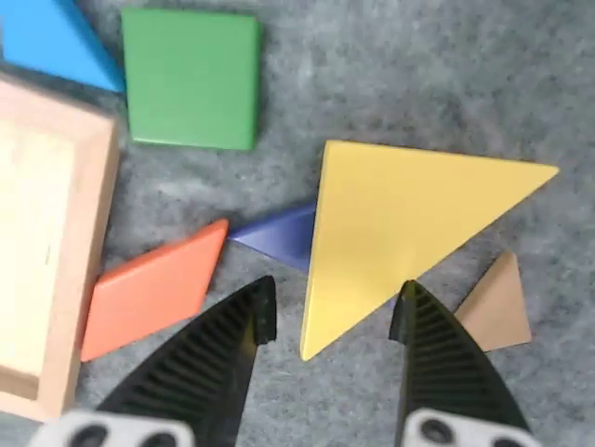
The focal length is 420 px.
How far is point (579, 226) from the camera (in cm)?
14.0
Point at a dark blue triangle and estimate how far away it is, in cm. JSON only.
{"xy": [279, 236], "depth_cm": 13.7}
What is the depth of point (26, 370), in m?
0.163
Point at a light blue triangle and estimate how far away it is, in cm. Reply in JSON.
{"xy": [56, 43], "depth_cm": 11.4}
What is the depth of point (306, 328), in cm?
14.4
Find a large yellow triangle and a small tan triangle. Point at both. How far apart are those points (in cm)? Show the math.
Large yellow triangle: pixel (399, 218), depth ≈ 13.0 cm
Small tan triangle: pixel (498, 303), depth ≈ 14.2 cm
Gap across the image ≈ 4.6 cm
Depth gap = 14.2 - 13.0 = 1.2 cm
Total distance = √(gap across the image² + depth gap²) = √(4.6² + 1.2²) = 4.8 cm
